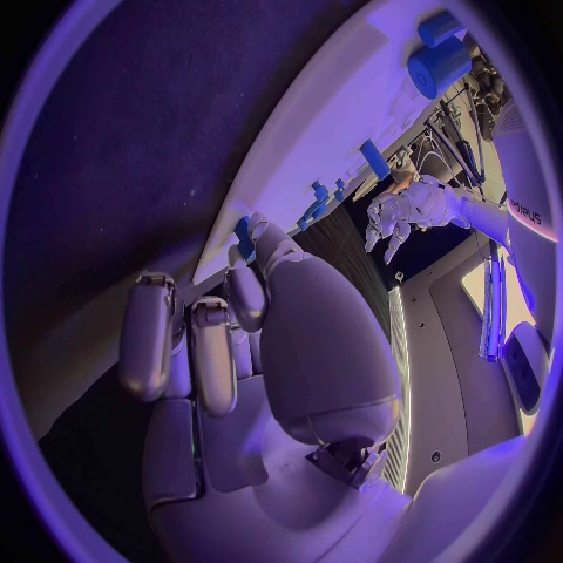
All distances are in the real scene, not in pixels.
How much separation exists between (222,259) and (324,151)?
0.141 metres

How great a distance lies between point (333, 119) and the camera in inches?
2.58

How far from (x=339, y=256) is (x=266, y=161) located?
167.8 cm

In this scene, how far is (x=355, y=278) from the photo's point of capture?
5.664ft

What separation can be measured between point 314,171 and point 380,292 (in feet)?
9.084

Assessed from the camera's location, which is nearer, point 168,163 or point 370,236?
point 168,163

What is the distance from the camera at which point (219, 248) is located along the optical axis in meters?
0.147

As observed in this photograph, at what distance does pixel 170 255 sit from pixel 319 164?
0.126 meters

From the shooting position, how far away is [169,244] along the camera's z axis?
90 millimetres

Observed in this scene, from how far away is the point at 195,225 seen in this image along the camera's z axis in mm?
98

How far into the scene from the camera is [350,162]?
0.168 meters

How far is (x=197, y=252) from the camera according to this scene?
13.0cm

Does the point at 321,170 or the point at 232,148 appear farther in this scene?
the point at 321,170

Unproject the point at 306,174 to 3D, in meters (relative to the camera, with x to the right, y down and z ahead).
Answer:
(0.023, -0.066, 0.110)

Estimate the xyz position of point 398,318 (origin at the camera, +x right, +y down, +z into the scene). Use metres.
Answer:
(1.930, 0.480, 2.074)

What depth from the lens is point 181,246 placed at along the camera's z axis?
0.337 feet

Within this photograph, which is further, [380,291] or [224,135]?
[380,291]

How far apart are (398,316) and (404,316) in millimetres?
113

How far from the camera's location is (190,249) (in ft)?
0.381

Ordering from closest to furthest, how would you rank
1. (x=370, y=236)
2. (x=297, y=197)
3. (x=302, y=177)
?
(x=302, y=177)
(x=297, y=197)
(x=370, y=236)

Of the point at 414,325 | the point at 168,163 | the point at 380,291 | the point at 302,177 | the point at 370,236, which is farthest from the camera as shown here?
the point at 380,291

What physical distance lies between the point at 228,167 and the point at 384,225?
1.302ft

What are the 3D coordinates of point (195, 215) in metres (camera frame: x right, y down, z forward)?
(-0.052, -0.033, 0.089)
